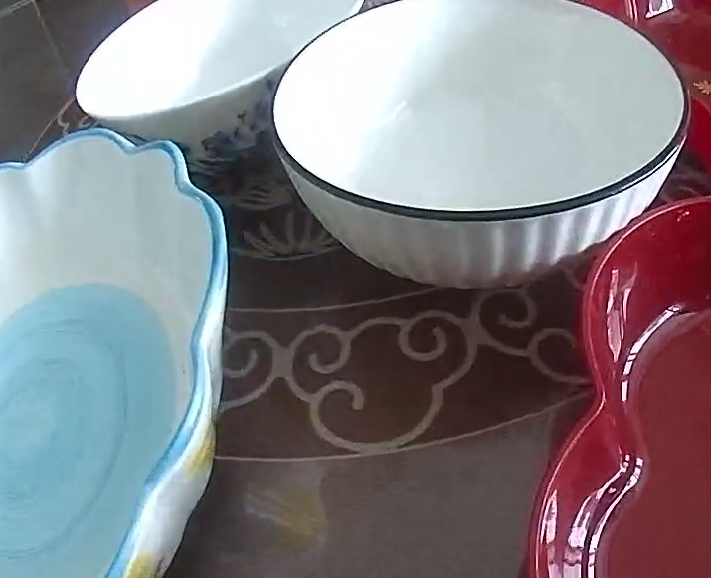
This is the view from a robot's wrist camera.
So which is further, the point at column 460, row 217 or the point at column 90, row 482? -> Looks like the point at column 90, row 482.
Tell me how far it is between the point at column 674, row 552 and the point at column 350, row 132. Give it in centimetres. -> About 14.9 centimetres apart.
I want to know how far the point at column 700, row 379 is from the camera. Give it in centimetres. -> Depth: 14.5 centimetres.
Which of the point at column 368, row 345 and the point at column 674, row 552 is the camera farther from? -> The point at column 368, row 345 is further.
